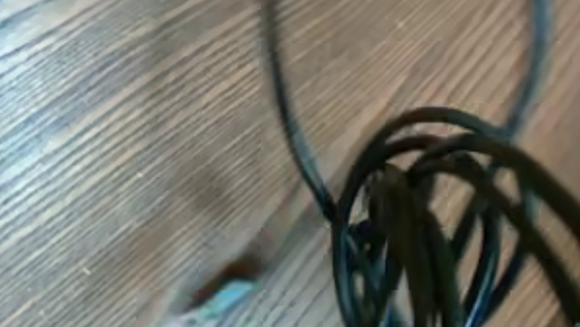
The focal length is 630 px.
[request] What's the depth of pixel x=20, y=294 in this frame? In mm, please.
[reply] ~231 mm
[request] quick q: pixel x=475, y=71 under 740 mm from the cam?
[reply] yes
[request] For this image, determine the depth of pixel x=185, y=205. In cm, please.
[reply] ~26.6 cm
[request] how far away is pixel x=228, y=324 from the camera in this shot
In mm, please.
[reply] ~277 mm
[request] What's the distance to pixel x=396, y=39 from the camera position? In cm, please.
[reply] ~32.5 cm
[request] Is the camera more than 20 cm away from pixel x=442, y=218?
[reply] yes
